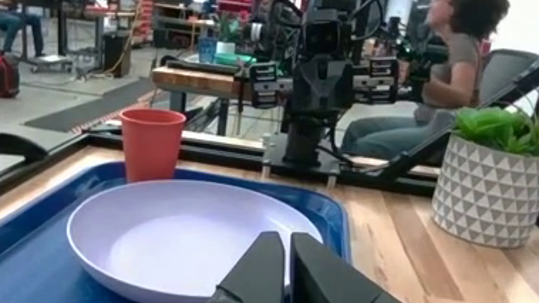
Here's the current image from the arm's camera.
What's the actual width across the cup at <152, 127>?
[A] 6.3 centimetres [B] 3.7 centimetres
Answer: [A] 6.3 centimetres
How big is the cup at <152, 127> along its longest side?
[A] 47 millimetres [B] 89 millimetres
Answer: [B] 89 millimetres
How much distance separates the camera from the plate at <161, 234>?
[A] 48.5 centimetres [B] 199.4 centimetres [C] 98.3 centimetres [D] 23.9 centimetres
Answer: [A] 48.5 centimetres
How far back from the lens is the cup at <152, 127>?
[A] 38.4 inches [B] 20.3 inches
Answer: [B] 20.3 inches
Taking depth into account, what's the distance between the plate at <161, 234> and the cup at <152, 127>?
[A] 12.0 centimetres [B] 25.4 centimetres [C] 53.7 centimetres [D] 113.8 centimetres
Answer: [A] 12.0 centimetres
